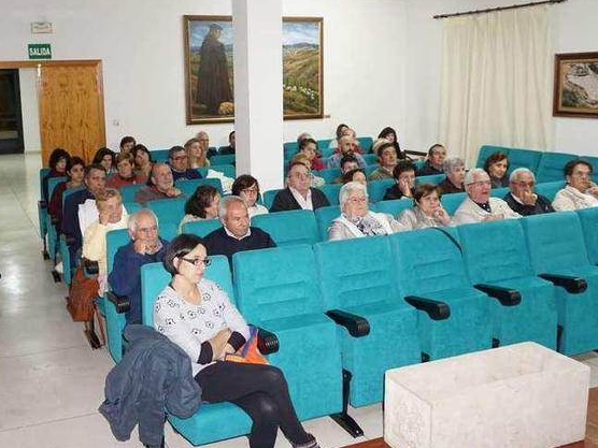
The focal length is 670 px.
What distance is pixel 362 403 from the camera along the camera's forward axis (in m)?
3.78

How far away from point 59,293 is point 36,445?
287 centimetres

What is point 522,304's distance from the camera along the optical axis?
4236mm

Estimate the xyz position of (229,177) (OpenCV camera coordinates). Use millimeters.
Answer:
(-780, -519, 7411)

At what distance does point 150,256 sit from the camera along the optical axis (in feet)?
12.8

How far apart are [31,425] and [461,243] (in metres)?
2.83

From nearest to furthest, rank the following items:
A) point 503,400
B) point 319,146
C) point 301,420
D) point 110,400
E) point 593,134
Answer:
point 503,400, point 110,400, point 301,420, point 593,134, point 319,146

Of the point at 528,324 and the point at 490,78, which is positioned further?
the point at 490,78

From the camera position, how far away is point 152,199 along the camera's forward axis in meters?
6.03

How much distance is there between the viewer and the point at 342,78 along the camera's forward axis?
1128 cm

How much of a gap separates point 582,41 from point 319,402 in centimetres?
707

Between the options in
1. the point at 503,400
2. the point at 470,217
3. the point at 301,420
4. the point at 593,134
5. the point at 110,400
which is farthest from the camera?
the point at 593,134

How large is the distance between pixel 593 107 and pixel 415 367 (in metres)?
7.96

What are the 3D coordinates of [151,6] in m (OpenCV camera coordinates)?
(-2.17, -3.20, 9.56)

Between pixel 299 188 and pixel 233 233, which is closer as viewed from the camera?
pixel 233 233

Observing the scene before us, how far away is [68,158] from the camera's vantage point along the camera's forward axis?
24.4 ft

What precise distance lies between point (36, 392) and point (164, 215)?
1902 mm

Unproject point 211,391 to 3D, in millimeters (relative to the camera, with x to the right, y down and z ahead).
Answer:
(-406, 775, 3065)

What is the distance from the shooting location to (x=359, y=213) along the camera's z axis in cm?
465

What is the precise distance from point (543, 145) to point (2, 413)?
7.86 meters

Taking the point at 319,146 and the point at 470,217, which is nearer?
the point at 470,217

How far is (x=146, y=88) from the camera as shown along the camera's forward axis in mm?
9765

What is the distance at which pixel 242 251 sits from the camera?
382cm
